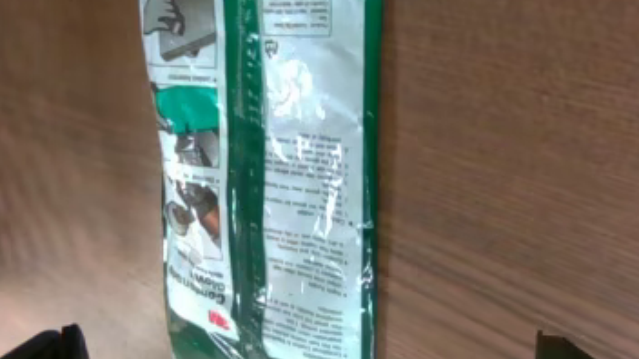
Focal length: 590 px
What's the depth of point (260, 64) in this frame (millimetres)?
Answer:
It's roughly 257 mm from the lens.
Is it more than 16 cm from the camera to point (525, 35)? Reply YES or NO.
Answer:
YES
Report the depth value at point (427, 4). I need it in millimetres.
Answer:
Approximately 221 mm.
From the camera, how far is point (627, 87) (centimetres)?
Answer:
Approximately 19.1 cm.
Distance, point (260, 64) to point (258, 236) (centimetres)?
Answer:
8.2 cm or so.
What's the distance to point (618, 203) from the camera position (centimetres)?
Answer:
Close to 20.0 cm.
